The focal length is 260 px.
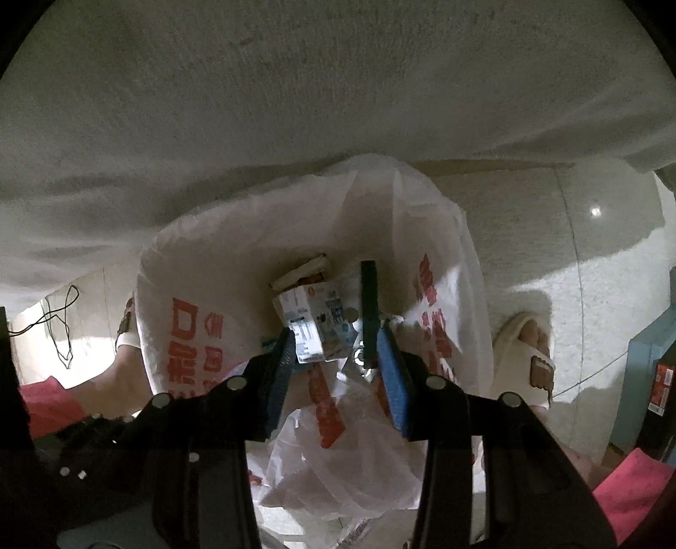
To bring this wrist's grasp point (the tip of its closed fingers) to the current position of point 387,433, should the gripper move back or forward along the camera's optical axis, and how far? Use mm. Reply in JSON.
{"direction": "forward", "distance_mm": 49}

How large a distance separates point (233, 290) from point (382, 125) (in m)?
0.217

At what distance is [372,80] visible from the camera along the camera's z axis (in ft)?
0.226

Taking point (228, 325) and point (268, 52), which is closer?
point (268, 52)

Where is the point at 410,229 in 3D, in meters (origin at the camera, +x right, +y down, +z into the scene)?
(0.046, -0.026, 0.160)

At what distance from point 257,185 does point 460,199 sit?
29.4cm

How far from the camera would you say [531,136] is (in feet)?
0.367

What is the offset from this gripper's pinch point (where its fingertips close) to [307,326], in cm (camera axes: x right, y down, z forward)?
(-3.4, 2.2, 14.2)

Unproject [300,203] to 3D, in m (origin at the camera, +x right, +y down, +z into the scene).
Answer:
(-0.022, -0.040, 0.149)

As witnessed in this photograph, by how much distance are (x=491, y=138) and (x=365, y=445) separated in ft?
0.764

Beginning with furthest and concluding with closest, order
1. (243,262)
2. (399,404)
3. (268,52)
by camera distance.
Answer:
1. (243,262)
2. (399,404)
3. (268,52)

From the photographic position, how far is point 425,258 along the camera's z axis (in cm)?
17.0

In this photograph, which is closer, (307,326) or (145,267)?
(145,267)

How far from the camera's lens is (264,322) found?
0.305 meters

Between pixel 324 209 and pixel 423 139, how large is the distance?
0.073 m

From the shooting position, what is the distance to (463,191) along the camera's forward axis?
330 millimetres

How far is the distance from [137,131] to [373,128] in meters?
0.099

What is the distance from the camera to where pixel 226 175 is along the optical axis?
0.412 ft

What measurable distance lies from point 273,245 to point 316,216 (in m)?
0.068

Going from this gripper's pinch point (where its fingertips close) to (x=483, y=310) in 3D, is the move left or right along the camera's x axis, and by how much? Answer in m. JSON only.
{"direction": "right", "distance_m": 0.075}

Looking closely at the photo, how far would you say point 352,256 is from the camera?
0.277 m

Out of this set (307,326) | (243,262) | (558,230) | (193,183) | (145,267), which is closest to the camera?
(193,183)

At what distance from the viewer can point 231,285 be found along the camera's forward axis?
0.247 metres

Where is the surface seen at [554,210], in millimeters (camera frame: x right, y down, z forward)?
(353, -99, 305)

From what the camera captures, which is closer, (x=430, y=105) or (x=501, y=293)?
(x=430, y=105)

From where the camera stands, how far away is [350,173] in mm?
129

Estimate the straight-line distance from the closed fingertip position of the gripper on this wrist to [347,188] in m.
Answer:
0.082
